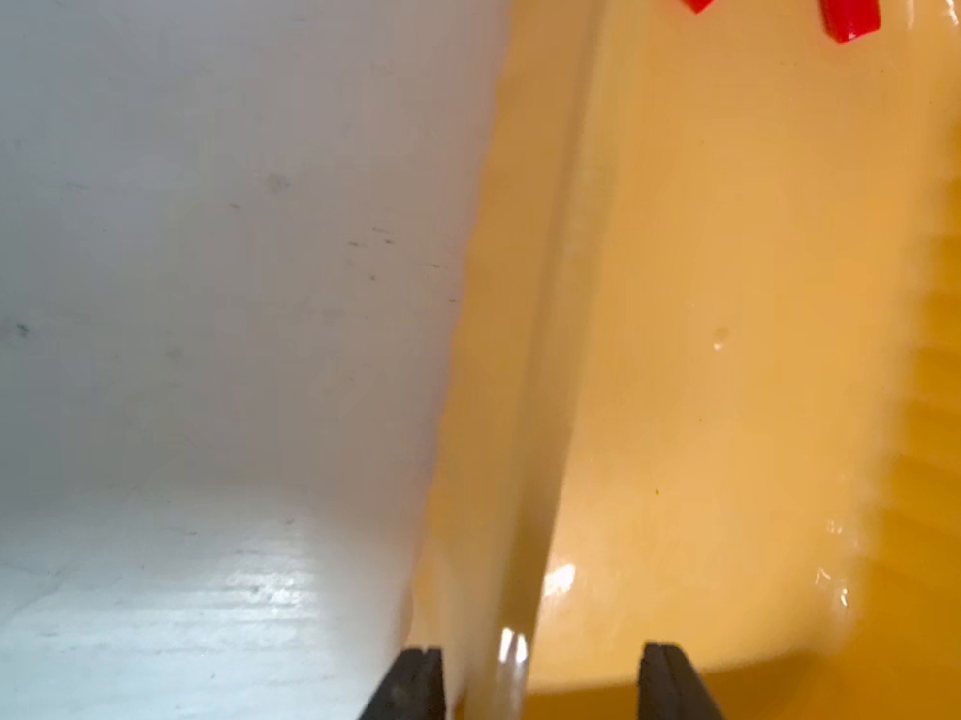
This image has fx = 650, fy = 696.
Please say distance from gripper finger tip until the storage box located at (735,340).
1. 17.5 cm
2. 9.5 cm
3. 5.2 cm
2. 9.5 cm
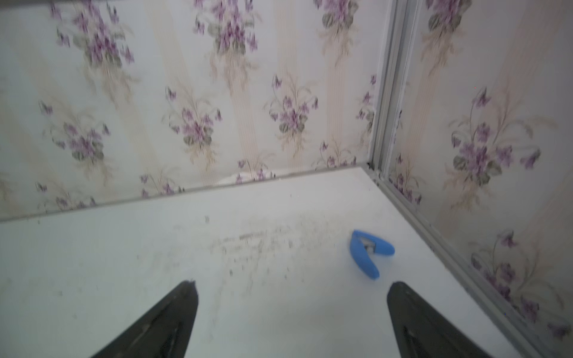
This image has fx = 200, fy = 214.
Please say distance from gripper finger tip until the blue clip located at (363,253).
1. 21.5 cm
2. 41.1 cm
1. 21.5 cm
